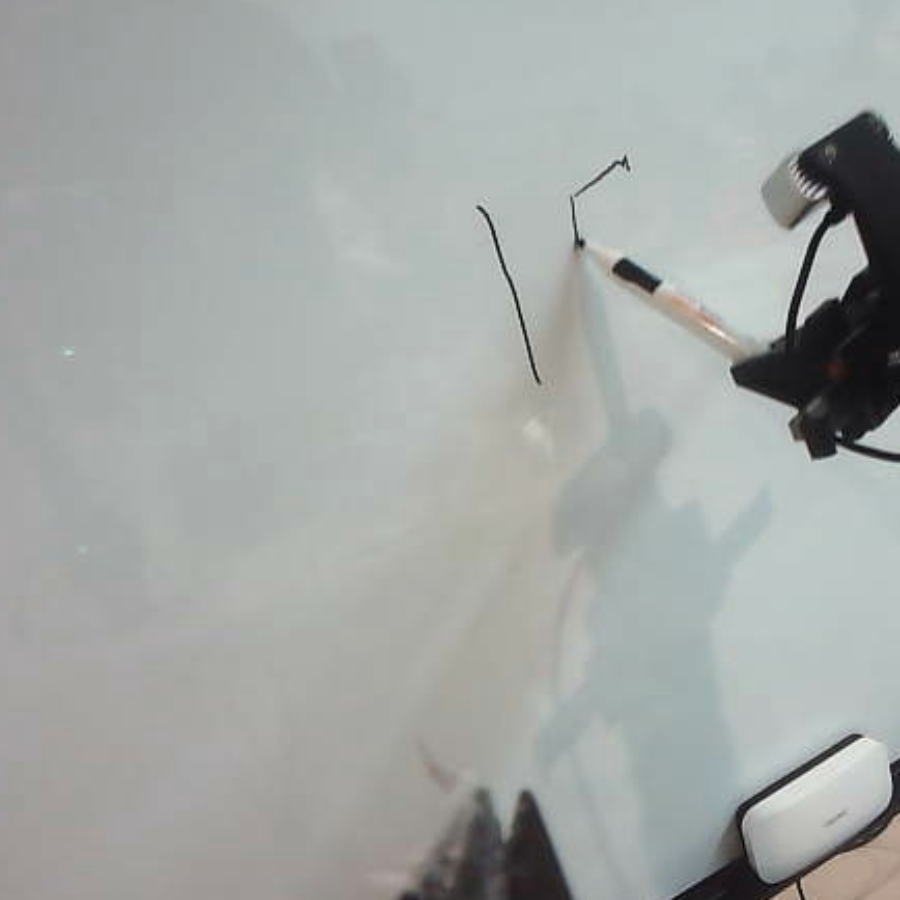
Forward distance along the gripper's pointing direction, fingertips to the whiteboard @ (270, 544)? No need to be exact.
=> 13 inches
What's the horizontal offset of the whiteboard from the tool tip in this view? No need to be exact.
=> 6 inches to the left
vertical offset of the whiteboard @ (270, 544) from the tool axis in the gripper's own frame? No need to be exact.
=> 8 inches down
